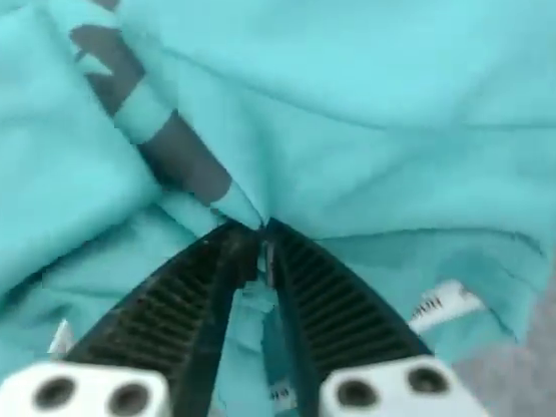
At its longest, the white sewn-in label seen at (449, 301) measures roughly 19 millimetres.
From where the picture was taken, the white sewn-in label seen at (449, 301) is about 139 millimetres away.
